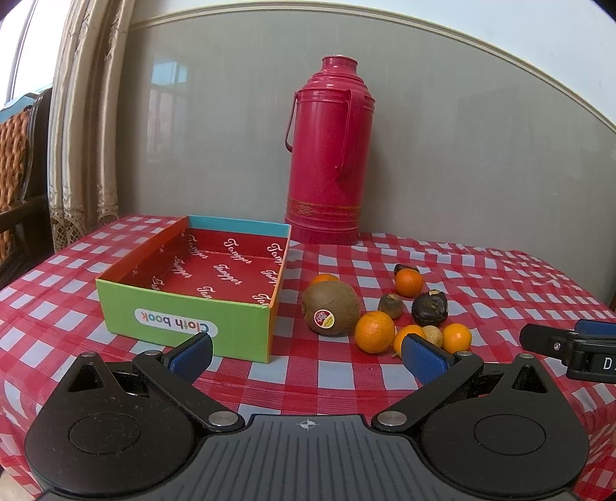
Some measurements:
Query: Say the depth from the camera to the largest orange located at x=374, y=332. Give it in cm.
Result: 24.8 cm.
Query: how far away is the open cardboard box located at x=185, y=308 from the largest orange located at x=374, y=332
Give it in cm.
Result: 16.2 cm.
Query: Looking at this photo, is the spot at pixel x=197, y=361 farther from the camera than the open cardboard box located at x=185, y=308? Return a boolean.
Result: False
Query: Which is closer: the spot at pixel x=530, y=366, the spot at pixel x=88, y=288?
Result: The spot at pixel x=530, y=366.
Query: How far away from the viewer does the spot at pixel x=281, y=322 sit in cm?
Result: 29.6 cm.
